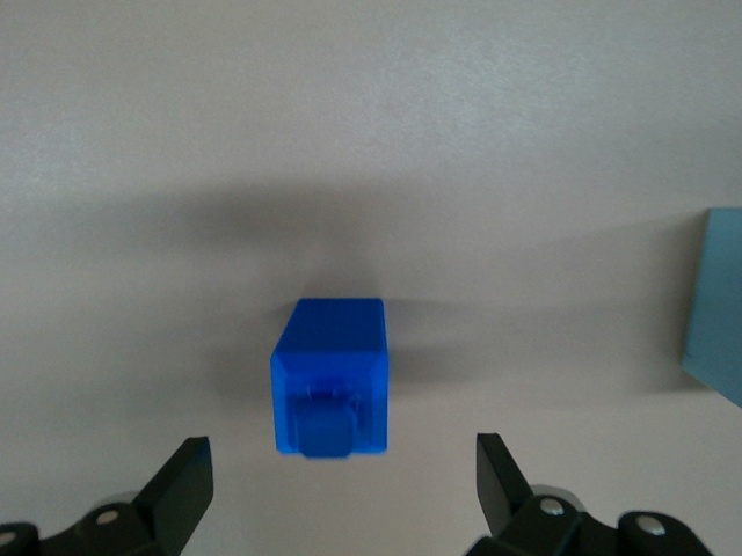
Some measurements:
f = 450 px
Prompt: Need depth of the small bright blue plastic block seen at (331, 356) from the camera.
Response: Roughly 0.173 metres

Prompt: To pick up the small bright blue plastic block seen at (331, 356), how wide is it across?
Response: Roughly 0.046 metres

